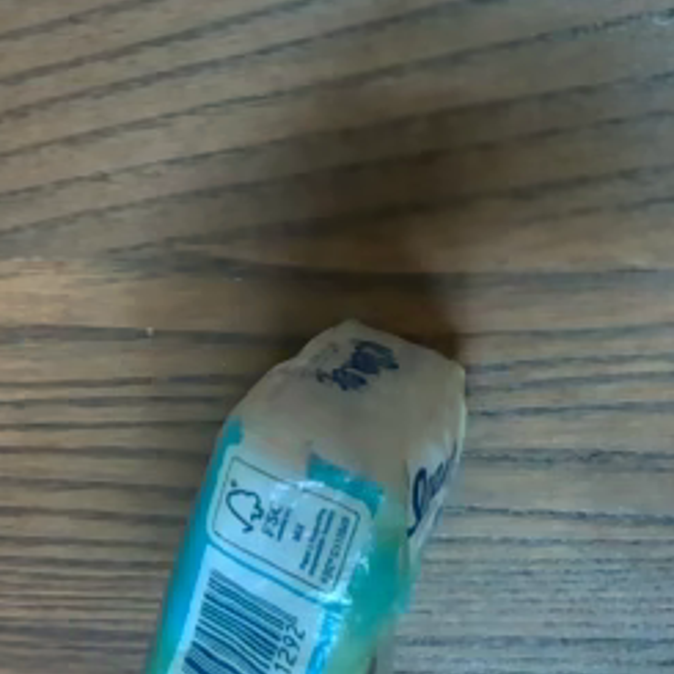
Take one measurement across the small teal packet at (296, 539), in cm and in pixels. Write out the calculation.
Actual size ≈ 2.7 cm
Edge pixels: (196, 505), (412, 580)
Apparent size = √((412 - 196)² + (580 - 505)²) = 229 px
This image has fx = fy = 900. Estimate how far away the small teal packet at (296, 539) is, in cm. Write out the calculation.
Distance = focal length · actual size / apparent size = 900 · 2.7 / 229 = 10.6 cm
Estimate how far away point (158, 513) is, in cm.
16.6
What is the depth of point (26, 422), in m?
0.17
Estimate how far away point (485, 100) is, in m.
0.14
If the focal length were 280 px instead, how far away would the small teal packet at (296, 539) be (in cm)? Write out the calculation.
Distance = focal length · actual size / apparent size = 280 · 2.7 / 229 = 3.3 cm
